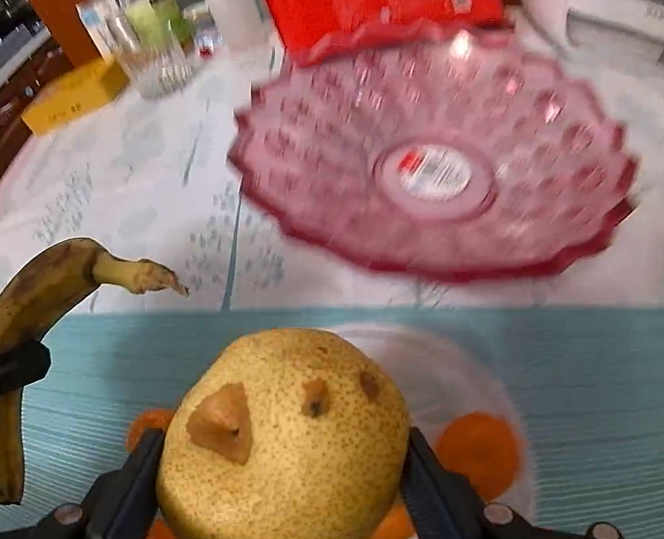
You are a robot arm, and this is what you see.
Q1. Hey, which is nearer the camera, pixel (455, 73) or pixel (477, 13)?
A1. pixel (455, 73)

Q2. Hey, which is nearer the camera, pixel (429, 116) or pixel (534, 166)?
A2. pixel (534, 166)

Q3. Hey, which is nearer the camera, pixel (476, 135) or pixel (615, 448)?
A3. pixel (615, 448)

Q4. Roughly how far is pixel (429, 116) from pixel (329, 444) in the actual scene, in centimetres?
A4. 31.7 centimetres

Q5. Determine whether pixel (329, 444) is positioned at a distance of less than 10 centimetres from the camera. Yes or no?
A5. yes

